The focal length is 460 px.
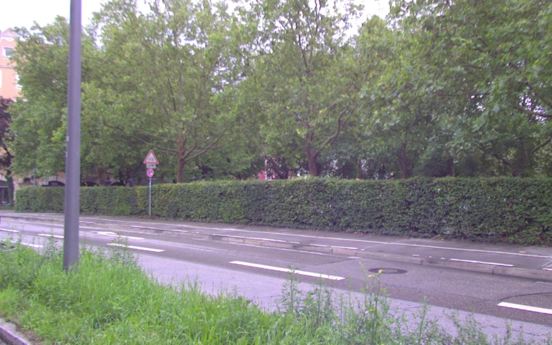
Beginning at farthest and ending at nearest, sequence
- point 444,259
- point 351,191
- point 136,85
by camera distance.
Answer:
point 136,85, point 351,191, point 444,259

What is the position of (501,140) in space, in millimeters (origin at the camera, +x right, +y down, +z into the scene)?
(19306, -2700, 37597)

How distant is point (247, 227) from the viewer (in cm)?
1958

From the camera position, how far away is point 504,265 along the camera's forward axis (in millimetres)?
9110

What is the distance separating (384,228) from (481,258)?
529cm

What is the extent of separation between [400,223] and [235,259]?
6153 millimetres

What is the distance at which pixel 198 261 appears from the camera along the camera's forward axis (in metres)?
10.7

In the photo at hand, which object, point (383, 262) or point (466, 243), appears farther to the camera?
point (466, 243)

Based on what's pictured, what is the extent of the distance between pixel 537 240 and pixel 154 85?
2219 cm

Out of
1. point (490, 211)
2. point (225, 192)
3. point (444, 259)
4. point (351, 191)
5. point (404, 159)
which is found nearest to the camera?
point (444, 259)

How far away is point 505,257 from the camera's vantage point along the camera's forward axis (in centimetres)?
1005

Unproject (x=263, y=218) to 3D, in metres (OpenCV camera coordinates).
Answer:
(-0.49, 1.86, 19.12)

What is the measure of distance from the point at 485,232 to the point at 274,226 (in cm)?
860

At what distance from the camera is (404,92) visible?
15987mm

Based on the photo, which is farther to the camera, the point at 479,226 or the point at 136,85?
the point at 136,85

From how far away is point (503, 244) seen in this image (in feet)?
39.2

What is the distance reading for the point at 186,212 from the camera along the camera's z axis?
2318 cm

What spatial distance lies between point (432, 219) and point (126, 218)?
19.5 metres

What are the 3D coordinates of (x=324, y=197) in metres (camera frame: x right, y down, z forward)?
(1.83, 0.90, 16.73)

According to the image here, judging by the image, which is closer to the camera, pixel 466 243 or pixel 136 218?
pixel 466 243

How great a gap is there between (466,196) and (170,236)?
35.1 ft

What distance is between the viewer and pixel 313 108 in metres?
19.2

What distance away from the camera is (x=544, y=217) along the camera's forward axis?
36.9ft
